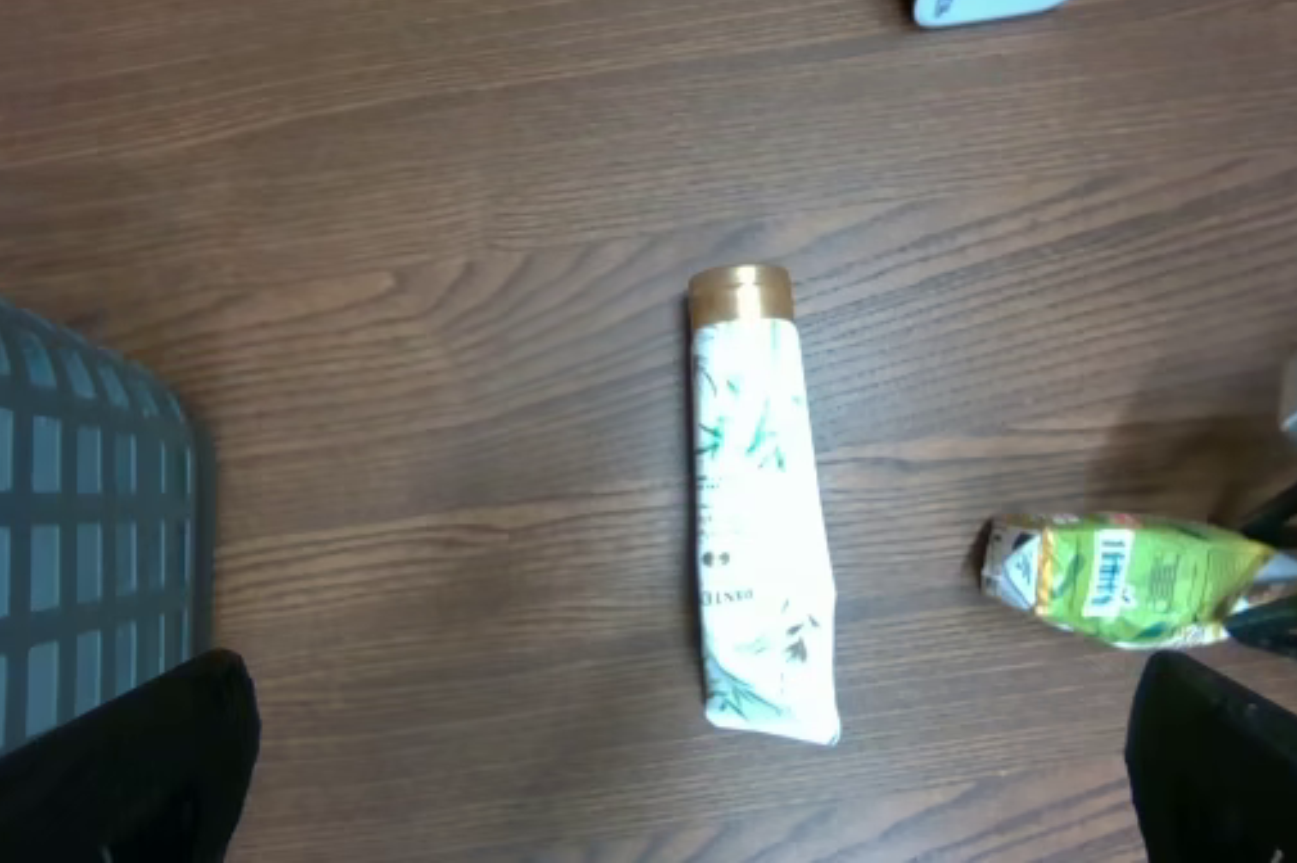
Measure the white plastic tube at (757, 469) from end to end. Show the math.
Actual size ≈ 20.2 cm
Edges: (744, 265), (775, 732)
Size in pixels = sqrt((775 - 744)^2 + (732 - 265)^2) = 468 px
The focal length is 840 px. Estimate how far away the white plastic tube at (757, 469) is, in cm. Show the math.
Depth = focal length * actual size / size in pixels = 840 * 20.2 / 468 = 36.3 cm
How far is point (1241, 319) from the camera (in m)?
0.418
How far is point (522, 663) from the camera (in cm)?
38.8
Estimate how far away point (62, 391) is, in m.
0.267
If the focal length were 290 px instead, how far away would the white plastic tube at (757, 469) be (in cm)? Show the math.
Depth = focal length * actual size / size in pixels = 290 * 20.2 / 468 = 12.5 cm
